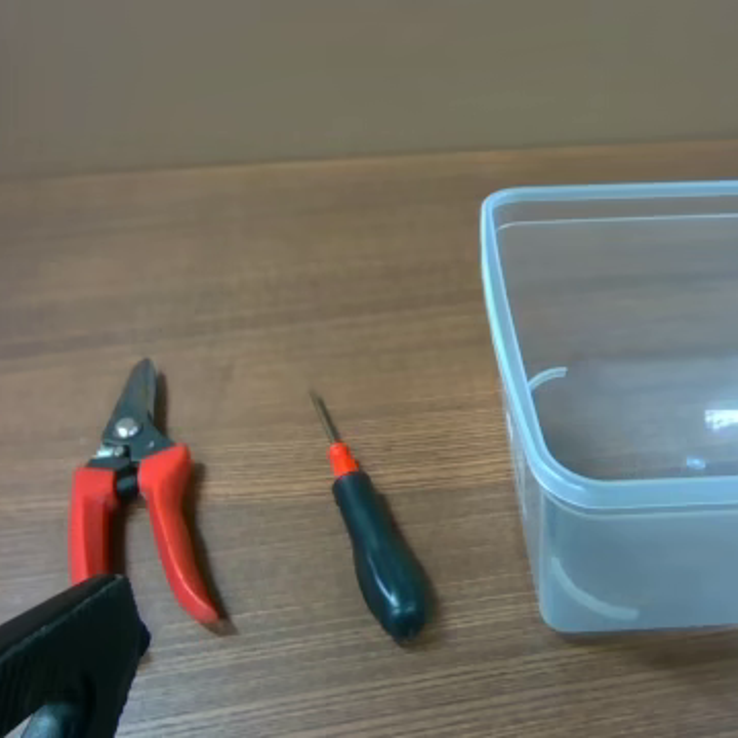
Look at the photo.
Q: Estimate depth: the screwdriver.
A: 24.9 centimetres
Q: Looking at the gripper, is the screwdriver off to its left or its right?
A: Left
